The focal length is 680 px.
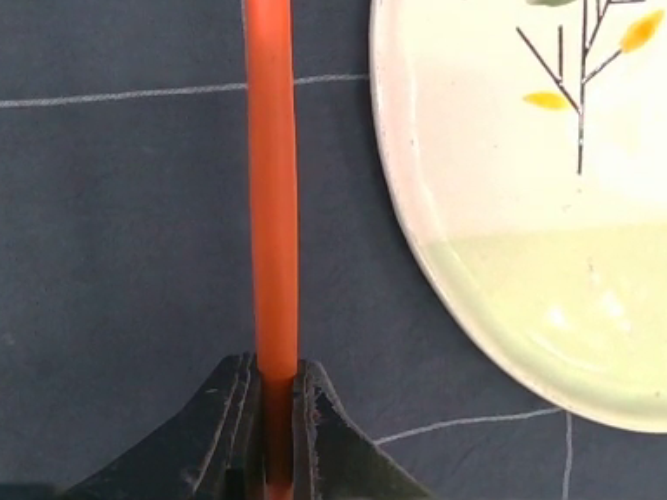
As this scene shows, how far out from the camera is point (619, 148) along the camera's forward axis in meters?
0.191

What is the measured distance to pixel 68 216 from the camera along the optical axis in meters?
0.157

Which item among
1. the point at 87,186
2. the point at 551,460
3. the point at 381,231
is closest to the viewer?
the point at 87,186

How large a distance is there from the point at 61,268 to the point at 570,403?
0.461ft

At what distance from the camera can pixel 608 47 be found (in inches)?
7.33

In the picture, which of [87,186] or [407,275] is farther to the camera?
[407,275]

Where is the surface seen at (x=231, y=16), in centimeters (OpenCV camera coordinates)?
(-2.4, -5.5, 16.3)

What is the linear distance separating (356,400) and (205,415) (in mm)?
89

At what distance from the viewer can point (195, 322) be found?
17.0 cm

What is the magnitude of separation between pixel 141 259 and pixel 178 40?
0.052 meters

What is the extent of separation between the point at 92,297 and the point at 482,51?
0.114 meters

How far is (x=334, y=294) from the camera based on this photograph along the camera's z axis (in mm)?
179

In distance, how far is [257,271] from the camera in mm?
126

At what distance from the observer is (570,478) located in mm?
206

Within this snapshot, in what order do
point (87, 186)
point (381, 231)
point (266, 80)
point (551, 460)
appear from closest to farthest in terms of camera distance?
1. point (266, 80)
2. point (87, 186)
3. point (381, 231)
4. point (551, 460)

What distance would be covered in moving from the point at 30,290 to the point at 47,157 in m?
0.032

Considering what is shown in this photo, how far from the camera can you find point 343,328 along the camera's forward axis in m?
0.181

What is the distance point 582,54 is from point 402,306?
0.267 ft

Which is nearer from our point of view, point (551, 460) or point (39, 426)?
point (39, 426)

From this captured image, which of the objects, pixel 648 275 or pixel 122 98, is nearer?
pixel 122 98

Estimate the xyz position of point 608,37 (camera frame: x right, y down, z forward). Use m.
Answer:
(0.072, -0.056, 0.186)

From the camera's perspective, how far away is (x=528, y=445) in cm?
20.1

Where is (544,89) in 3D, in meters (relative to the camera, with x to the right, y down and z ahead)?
(0.055, -0.042, 0.183)
